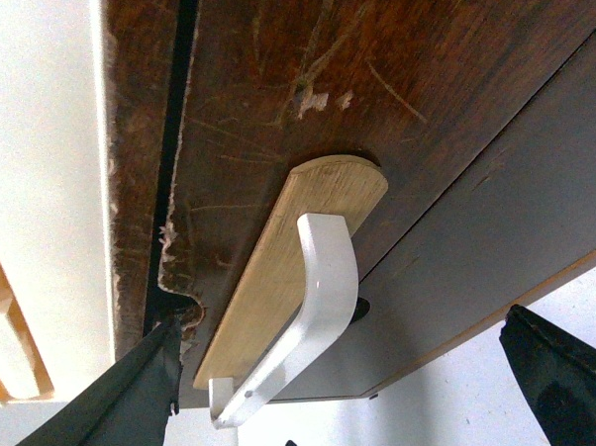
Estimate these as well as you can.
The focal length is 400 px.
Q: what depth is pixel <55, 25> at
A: 2.9 inches
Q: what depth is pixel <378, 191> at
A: 4.4 inches
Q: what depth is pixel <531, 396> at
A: 3.6 inches
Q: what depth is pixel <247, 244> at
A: 5.0 inches
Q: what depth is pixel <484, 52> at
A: 3.3 inches
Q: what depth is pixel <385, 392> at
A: 13.6 inches
